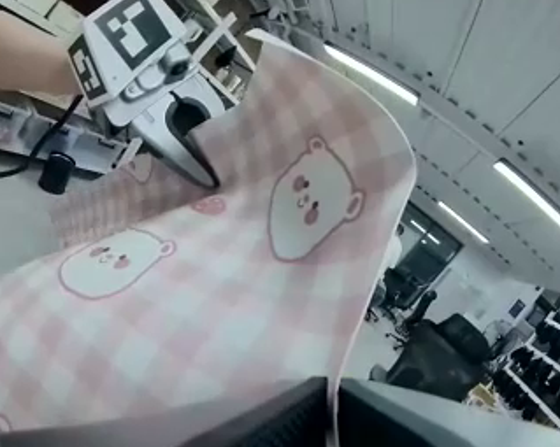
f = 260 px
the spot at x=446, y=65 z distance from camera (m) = 2.0
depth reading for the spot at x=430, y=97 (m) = 2.4
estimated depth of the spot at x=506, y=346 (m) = 4.1
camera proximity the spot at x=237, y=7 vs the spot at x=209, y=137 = spot at x=209, y=137
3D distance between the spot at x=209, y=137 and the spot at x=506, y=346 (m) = 6.9
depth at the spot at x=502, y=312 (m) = 4.2
